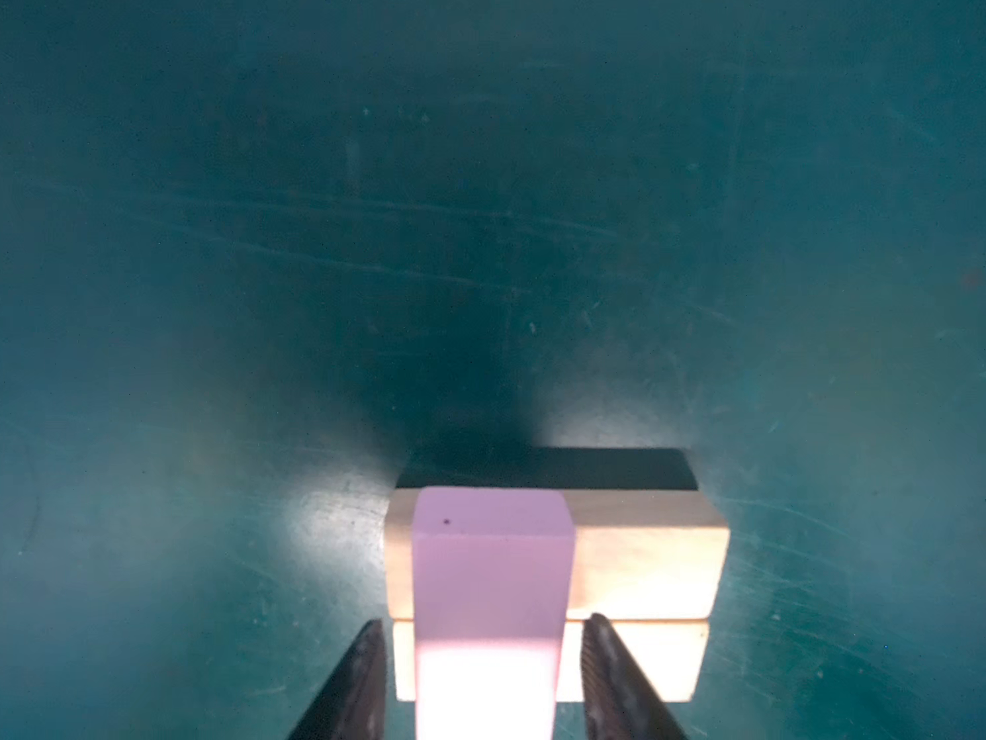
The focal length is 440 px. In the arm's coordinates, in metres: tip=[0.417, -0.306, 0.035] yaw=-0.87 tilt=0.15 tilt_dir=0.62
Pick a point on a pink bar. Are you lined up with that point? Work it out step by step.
Pink bar: pixel (491, 566)
Where the gripper would land: (478, 634)
Gap right in the picture ≈ 0.002 m
Gap up in the picture ≈ 0.022 m
Picture right, in the arm's axes = (cos(yaw), sin(yaw)) = (cos(-0.87), sin(-0.87)) = (0.645, -0.764)
Picture up, in the arm's axes = (-sin(yaw), cos(yaw)) = (0.764, 0.645)
Move = gap right × picture right + gap up × picture up = 0.002 × (0.645, -0.764) + 0.022 × (0.764, 0.645) = (0.018, 0.013) m
Target = tip + move = (0.417, -0.306) + (0.018, 0.013) = (0.435, -0.293) m
Distance to move = √(0.018² + 0.013²) = 0.022 m
Lined up (within 0.02 m)? 0.022 ≥ 0.02, so no
